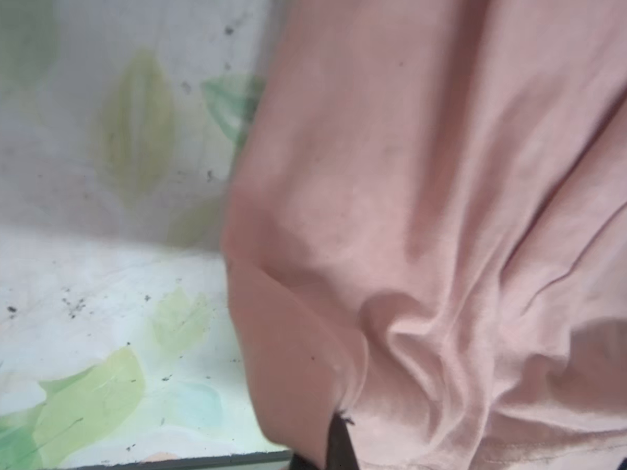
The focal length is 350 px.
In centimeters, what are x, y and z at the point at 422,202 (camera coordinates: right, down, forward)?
(3.7, -1.0, 11.8)

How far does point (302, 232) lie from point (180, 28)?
62 mm

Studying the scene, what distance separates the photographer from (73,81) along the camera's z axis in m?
0.089

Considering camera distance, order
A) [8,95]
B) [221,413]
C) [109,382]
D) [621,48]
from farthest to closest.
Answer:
[221,413] > [109,382] > [621,48] > [8,95]

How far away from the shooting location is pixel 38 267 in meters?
0.108

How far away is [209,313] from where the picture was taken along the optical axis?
5.13 inches

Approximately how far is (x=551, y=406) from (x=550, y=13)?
0.525 feet

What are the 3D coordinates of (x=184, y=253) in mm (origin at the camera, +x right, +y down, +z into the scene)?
(-42, 6, 117)

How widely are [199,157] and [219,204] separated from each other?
15mm

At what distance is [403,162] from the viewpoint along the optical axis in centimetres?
11.2

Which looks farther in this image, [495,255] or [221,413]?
[221,413]

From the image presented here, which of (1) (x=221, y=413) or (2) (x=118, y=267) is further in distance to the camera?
(1) (x=221, y=413)

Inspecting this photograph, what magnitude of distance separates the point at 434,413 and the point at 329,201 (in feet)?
0.330

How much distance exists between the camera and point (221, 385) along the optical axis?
148mm

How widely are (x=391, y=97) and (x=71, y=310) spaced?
119 millimetres

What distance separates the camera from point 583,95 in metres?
0.115

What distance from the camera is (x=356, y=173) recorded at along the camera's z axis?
11.1cm

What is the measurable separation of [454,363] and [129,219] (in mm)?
137

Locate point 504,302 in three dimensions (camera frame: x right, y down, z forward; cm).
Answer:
(8.2, 2.7, 14.8)

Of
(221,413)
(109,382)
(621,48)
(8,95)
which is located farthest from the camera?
(221,413)

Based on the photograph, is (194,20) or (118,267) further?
(118,267)

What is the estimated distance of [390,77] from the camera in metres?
0.101

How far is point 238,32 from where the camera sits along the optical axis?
0.092 m
